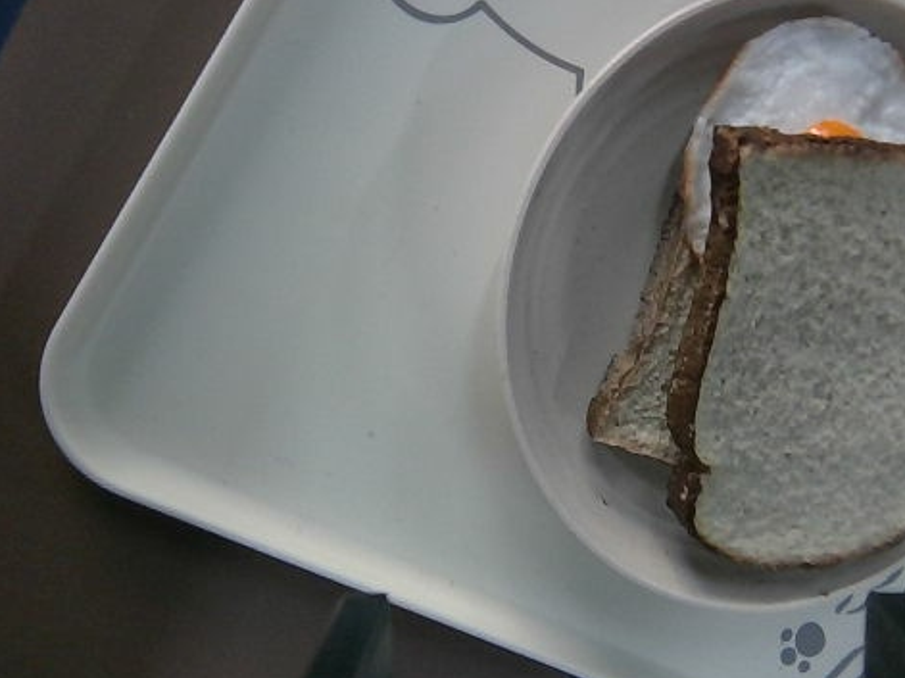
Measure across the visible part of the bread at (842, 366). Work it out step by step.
Actual span ≈ 12.9 cm
Edges: (806, 565), (883, 144)
Span in pixels = √((883 − 806)² + (565 − 144)²) = 428 px
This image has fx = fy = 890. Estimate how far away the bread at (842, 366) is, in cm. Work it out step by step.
Distance from the camera = focal length × actual span / span in pixels = 890 × 12.9 / 428 = 26.8 cm
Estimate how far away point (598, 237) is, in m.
0.280
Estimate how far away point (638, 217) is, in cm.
28.3
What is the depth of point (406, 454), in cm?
28.0
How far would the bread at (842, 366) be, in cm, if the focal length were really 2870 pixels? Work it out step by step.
Distance from the camera = focal length × actual span / span in pixels = 2870 × 12.9 / 428 = 86.5 cm
